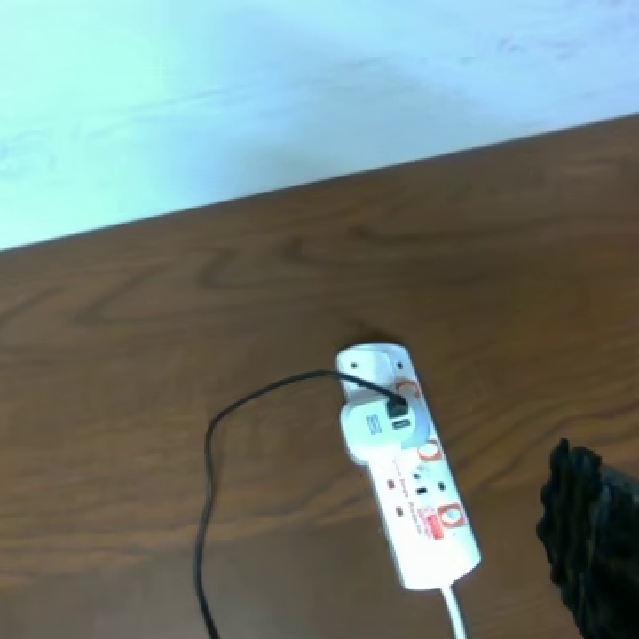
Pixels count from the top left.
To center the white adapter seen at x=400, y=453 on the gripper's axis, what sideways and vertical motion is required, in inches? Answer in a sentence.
To line the gripper up with the white adapter seen at x=400, y=453 in its own frame, it should move 5.3 in to the right and 9.3 in down.
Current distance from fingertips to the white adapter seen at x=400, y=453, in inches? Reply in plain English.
Straight-line range from the fingertips to the white adapter seen at x=400, y=453: 16.7 in.
